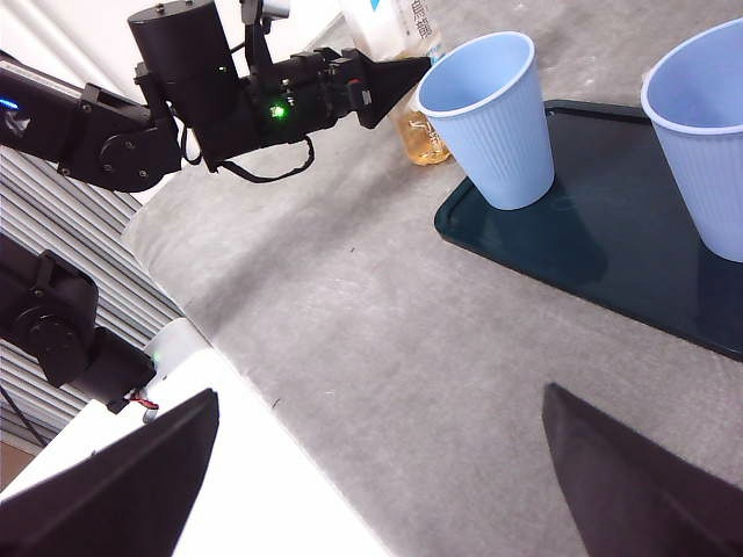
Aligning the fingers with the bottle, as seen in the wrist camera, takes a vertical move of 0.103m up.
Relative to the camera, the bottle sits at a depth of 0.401m.
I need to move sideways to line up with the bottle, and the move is 0.007m right.
